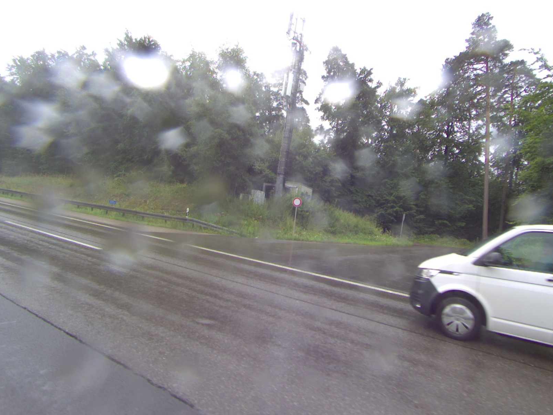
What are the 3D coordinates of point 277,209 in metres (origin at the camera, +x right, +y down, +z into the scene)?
(0.07, 0.11, 25.78)

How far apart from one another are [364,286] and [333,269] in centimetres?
242

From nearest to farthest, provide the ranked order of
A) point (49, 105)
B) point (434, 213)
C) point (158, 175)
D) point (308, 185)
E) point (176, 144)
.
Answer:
1. point (176, 144)
2. point (158, 175)
3. point (308, 185)
4. point (49, 105)
5. point (434, 213)

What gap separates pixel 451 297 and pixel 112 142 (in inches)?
1661

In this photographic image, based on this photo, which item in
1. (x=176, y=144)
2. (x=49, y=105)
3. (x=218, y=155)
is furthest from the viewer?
(x=49, y=105)

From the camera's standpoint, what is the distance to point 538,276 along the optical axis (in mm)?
4624

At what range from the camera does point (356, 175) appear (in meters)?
47.1

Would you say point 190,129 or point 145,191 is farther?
point 190,129

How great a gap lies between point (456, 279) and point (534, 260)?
108cm

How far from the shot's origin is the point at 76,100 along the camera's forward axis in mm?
36647

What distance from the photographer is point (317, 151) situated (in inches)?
1673

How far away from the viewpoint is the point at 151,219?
76.8 feet

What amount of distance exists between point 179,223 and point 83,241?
38.2 ft

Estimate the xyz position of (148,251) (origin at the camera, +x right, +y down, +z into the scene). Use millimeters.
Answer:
(-3683, 1220, 10086)

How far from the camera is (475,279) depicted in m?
5.07

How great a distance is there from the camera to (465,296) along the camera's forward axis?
5110 millimetres

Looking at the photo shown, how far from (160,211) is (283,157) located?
1224cm

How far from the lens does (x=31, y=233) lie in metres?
10.7

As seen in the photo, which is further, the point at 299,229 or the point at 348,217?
the point at 348,217

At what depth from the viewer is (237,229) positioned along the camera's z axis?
21101 mm

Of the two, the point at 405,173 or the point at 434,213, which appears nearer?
the point at 405,173

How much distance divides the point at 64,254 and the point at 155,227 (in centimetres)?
1292

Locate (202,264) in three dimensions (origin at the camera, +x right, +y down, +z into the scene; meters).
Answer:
(-1.95, 1.45, 9.12)
